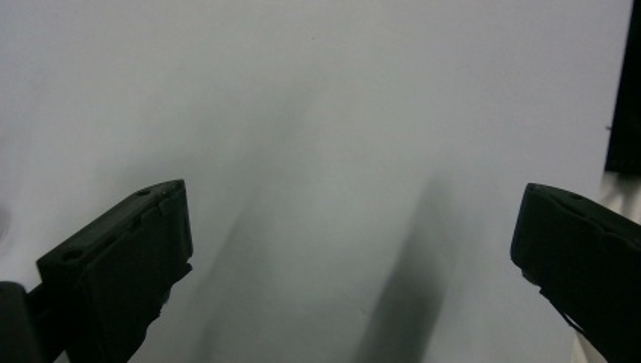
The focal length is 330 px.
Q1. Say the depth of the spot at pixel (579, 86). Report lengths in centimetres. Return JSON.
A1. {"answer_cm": 16.1}

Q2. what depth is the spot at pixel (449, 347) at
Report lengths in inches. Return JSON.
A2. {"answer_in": 4.5}

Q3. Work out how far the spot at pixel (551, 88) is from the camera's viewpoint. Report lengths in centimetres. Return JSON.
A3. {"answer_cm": 15.8}

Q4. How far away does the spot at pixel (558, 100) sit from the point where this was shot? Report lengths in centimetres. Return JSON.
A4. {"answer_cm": 15.6}

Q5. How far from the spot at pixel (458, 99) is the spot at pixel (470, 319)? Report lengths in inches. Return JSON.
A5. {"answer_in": 3.7}

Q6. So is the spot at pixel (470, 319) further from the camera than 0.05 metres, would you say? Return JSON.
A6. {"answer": true}

